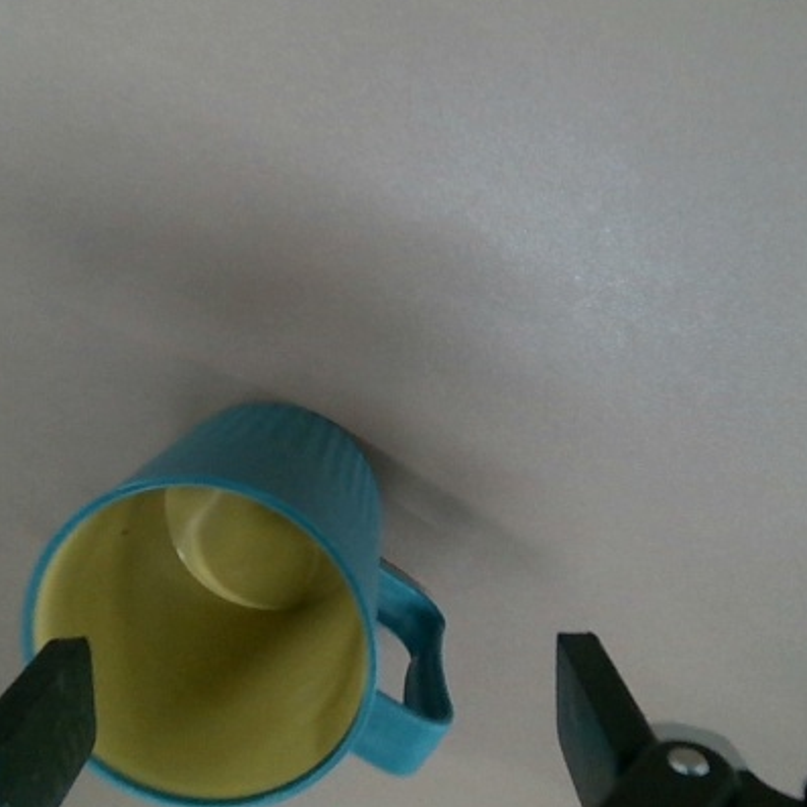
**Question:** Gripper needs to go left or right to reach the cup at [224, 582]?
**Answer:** My answer: left.

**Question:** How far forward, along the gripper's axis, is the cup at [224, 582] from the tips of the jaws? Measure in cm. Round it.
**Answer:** The cup at [224, 582] is 11 cm ahead.

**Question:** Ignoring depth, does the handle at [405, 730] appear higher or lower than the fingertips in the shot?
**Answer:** In the shot, the handle at [405, 730] appears lower than the fingertips.

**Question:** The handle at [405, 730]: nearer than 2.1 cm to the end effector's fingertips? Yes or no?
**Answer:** no

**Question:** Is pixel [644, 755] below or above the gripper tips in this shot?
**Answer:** In the shot, pixel [644, 755] is below the gripper tips.

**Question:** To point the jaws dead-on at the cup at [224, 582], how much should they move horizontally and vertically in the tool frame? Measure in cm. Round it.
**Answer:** The gripper should go 4 cm to the left and 3 cm down.

